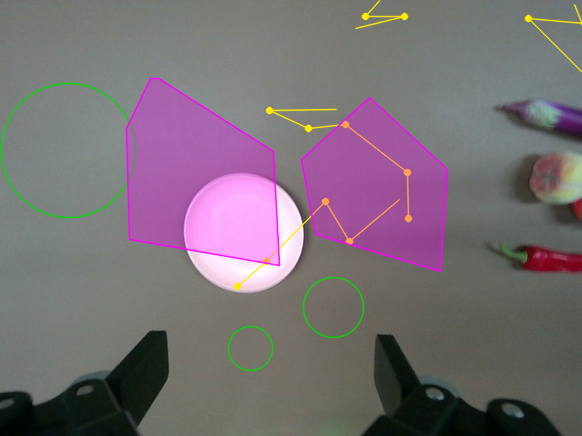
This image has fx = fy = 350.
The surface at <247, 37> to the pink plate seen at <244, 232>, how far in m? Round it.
roughly 0.31 metres

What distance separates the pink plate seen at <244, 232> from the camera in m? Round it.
roughly 0.60 metres

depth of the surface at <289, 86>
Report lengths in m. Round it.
roughly 0.56 metres

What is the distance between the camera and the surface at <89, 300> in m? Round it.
roughly 0.64 metres

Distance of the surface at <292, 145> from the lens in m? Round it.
roughly 0.57 metres

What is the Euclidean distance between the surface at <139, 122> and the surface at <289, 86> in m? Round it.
roughly 0.25 metres

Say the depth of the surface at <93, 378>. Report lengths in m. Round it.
roughly 0.11 metres

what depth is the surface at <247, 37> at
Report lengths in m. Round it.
roughly 0.55 metres

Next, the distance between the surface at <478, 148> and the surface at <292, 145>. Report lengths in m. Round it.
roughly 0.30 metres

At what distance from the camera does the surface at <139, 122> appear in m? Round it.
roughly 0.58 metres

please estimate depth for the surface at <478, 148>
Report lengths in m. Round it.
roughly 0.56 metres

